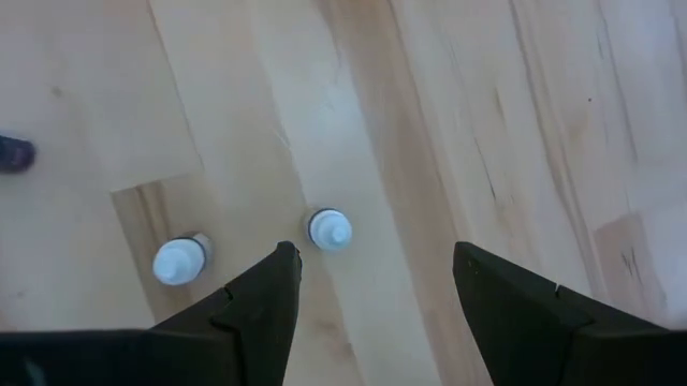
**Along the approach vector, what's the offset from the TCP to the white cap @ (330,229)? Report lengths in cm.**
Around 4.0 cm

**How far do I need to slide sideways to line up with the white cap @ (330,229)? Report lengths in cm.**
1.7 cm to the left

